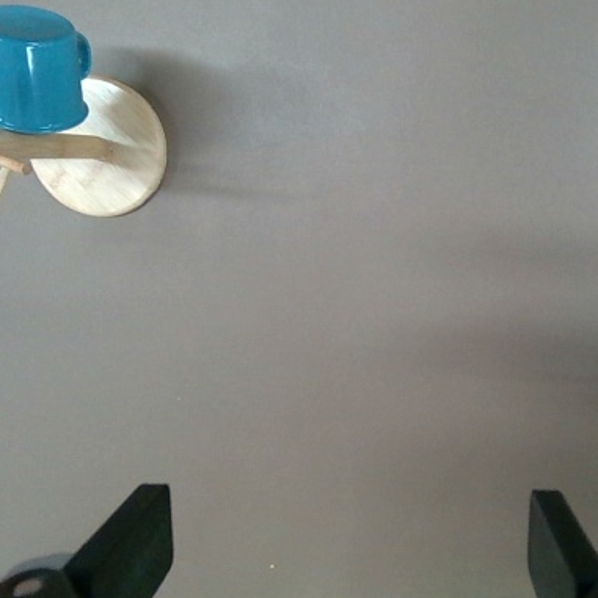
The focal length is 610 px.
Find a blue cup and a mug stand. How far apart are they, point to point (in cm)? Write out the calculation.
Blue cup: at (33, 60), depth: about 42.4 cm
Mug stand: at (99, 168), depth: about 58.2 cm
Gap in the image plane: about 5.2 cm
Depth gap = 58.2 - 42.4 = 15.8 cm
Straight-line distance = sqrt(gap in the image plane^2 + depth gap^2) = sqrt(5.2^2 + 15.8^2) = 16.6 cm
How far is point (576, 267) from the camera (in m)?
0.608
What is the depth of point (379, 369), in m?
0.635
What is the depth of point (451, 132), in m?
0.581
